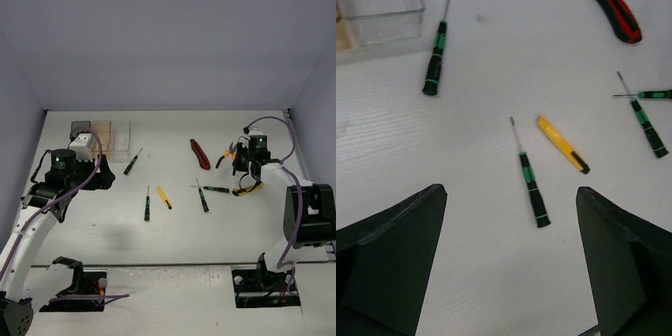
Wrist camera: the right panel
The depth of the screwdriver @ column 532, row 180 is 378 mm.
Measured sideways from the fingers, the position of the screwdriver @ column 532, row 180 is 18 mm right.
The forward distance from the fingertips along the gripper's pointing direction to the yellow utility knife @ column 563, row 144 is 186 mm.
